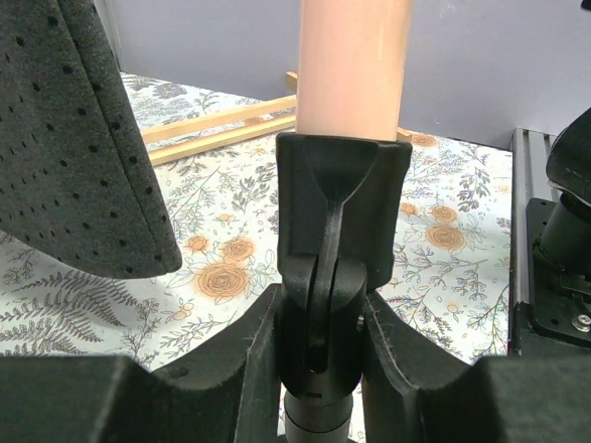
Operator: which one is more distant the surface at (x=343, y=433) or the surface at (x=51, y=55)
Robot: Given the surface at (x=343, y=433) and the surface at (x=51, y=55), the farther one from the lens is the surface at (x=51, y=55).
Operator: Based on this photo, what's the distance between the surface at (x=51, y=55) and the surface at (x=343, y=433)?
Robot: The surface at (x=51, y=55) and the surface at (x=343, y=433) sit about 8.4 inches from each other.
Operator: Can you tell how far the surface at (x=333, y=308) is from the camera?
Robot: The surface at (x=333, y=308) appears at a camera distance of 4.4 inches.
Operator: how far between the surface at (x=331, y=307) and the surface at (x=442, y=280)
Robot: In the real scene, the surface at (x=331, y=307) and the surface at (x=442, y=280) are separated by 11.4 inches, point to point.
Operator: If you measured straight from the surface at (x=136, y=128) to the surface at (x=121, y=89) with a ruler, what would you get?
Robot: The surface at (x=121, y=89) lies at a distance from the surface at (x=136, y=128) of about 0.9 inches.
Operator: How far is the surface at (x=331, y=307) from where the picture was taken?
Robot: The camera is separated from the surface at (x=331, y=307) by 4.5 inches.
